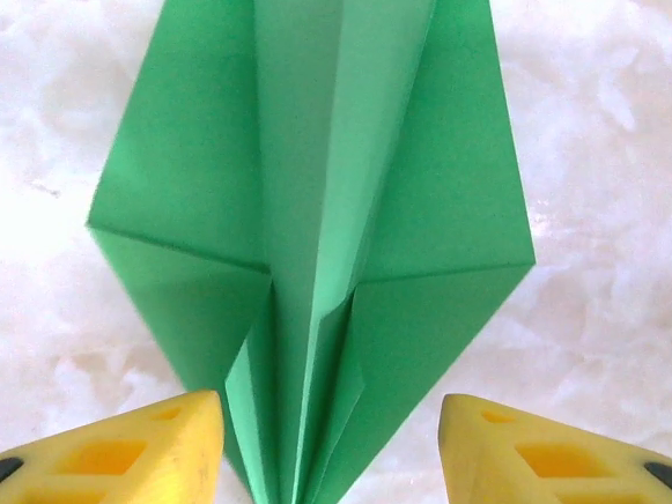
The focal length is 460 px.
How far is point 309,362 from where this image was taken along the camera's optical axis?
0.381 ft

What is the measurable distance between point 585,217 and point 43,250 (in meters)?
0.176

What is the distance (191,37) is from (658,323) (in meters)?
0.179

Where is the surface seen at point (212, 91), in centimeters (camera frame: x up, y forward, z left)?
(4.2, 11.8, 3.2)

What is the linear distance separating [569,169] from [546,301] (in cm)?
4.5

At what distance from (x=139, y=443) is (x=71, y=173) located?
9.8cm

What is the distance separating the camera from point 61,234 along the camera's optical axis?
0.453 ft

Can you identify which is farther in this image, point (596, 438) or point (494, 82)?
point (494, 82)

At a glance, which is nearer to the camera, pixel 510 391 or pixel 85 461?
pixel 85 461

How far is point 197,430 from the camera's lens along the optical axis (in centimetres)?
7.8

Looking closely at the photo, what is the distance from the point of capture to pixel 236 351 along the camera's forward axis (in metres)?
0.117

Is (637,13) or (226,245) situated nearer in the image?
(226,245)

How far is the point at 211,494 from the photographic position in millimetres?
87

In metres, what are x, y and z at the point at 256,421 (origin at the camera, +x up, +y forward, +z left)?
(-0.047, 0.126, 0.022)

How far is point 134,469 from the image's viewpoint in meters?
0.062

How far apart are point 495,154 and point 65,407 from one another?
0.509 ft

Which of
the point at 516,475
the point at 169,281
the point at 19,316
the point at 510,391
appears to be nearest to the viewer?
the point at 516,475

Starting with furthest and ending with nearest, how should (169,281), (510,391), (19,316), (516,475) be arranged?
(510,391)
(19,316)
(169,281)
(516,475)

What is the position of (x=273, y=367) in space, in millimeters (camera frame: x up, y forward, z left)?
(-32, 128, 18)

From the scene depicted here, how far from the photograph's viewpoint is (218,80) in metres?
0.118

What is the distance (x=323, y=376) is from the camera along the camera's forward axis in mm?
124

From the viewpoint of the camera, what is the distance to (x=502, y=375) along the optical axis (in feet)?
0.526
